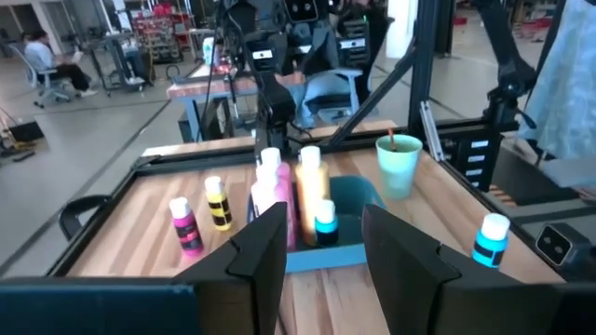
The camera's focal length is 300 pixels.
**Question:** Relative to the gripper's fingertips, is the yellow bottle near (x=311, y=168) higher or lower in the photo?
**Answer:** In the photo, the yellow bottle near (x=311, y=168) appears higher than the gripper's fingertips.

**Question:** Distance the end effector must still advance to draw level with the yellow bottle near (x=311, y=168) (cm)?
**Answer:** Something like 30.3cm.

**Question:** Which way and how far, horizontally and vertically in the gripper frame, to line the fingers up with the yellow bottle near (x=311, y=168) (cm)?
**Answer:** It's 0.5cm to the right and 8.8cm down.

